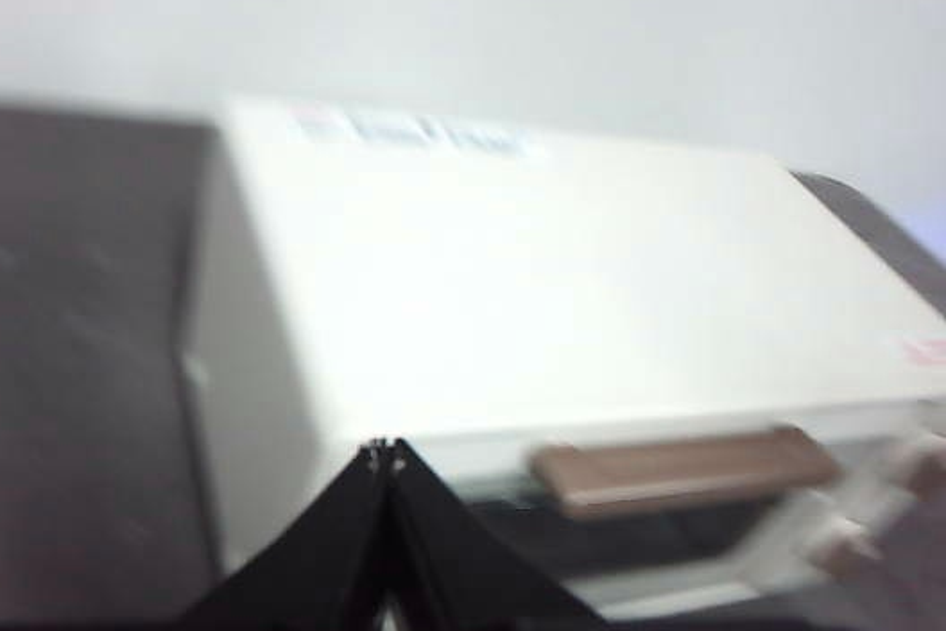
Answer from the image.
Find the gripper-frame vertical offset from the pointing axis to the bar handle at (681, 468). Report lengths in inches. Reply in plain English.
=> The gripper should go 3.8 inches down.
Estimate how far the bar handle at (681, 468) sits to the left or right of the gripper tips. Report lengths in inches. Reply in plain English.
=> Close to 4.4 inches right.
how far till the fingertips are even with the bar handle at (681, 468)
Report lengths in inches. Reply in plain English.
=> Roughly 6.4 inches.
